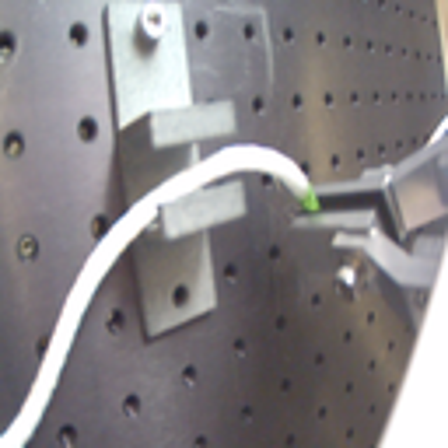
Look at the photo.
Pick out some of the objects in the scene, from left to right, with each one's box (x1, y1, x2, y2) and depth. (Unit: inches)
- gray metal bracket: [105, 4, 242, 336], 3.9 in
- silver metal screw: [140, 4, 168, 42], 4.8 in

